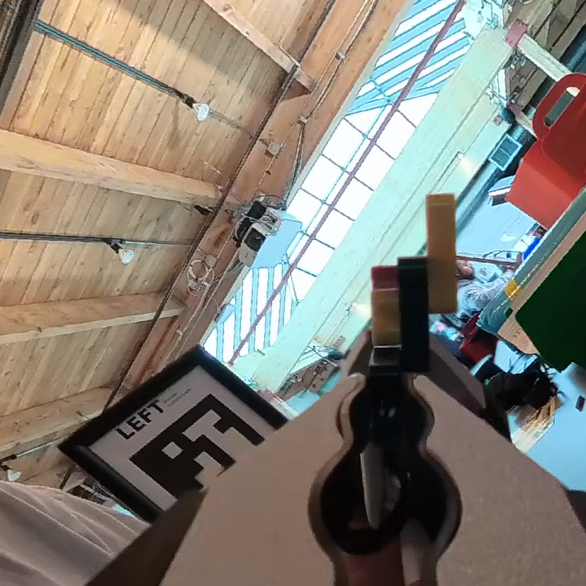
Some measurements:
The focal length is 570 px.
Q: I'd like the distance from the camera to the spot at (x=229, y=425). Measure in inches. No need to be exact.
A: 32 in
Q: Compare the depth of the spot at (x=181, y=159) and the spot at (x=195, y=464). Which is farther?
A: The spot at (x=181, y=159)
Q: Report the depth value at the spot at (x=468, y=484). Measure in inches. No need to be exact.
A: 3 in
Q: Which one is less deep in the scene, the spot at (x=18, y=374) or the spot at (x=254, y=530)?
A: The spot at (x=254, y=530)
